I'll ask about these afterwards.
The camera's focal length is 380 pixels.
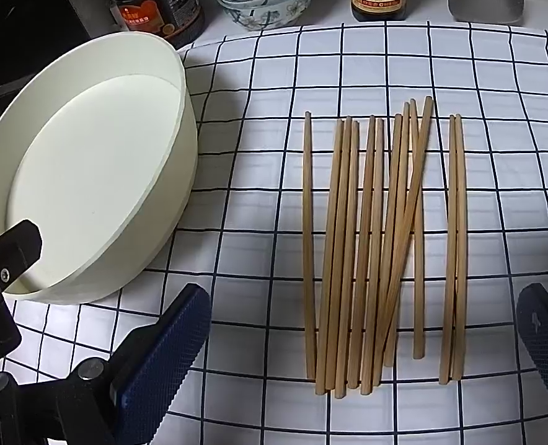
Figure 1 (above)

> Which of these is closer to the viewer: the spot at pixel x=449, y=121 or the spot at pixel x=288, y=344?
the spot at pixel x=288, y=344
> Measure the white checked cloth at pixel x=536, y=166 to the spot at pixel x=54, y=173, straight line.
about 0.494 m
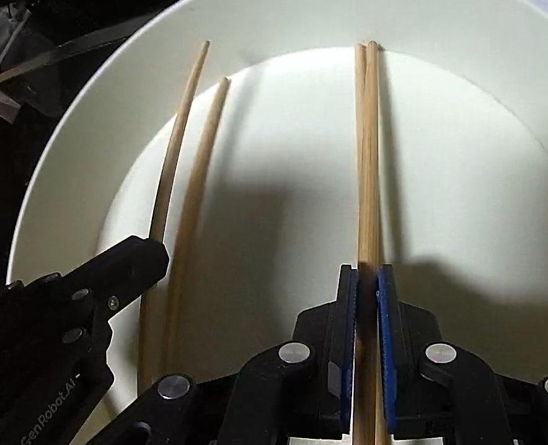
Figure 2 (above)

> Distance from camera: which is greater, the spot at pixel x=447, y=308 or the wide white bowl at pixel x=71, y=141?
the wide white bowl at pixel x=71, y=141
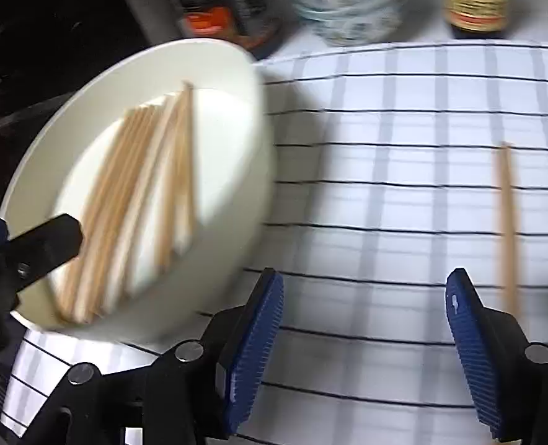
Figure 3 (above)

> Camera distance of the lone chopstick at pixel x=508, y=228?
about 0.224 m
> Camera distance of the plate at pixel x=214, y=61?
about 0.338 m
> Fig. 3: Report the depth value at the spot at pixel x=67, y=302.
about 0.296 m
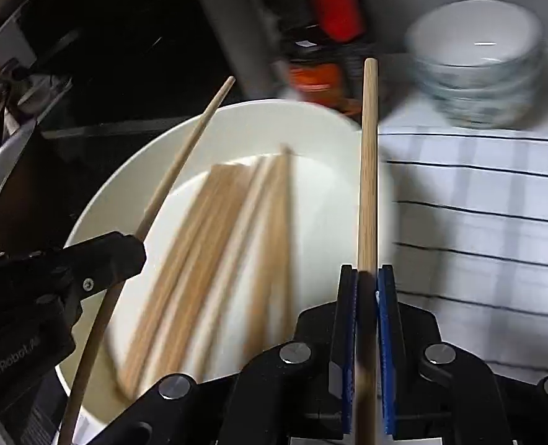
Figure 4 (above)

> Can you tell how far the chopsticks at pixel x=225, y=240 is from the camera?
about 0.322 m
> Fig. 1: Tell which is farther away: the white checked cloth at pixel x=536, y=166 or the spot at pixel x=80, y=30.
the spot at pixel x=80, y=30
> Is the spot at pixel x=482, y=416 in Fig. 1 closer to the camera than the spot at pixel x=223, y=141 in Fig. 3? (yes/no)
yes
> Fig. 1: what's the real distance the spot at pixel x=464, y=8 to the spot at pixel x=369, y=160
about 0.224 m
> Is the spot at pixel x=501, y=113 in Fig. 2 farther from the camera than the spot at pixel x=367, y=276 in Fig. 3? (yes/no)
no
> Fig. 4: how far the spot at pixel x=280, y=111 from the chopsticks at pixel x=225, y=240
about 0.119 m
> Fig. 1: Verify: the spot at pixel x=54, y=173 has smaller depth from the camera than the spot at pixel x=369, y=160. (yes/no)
no
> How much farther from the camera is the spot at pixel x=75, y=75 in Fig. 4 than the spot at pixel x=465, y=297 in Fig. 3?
0.478 m
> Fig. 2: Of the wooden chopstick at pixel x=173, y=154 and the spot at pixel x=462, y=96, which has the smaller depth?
the spot at pixel x=462, y=96
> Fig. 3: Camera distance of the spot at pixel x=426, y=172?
about 0.272 m
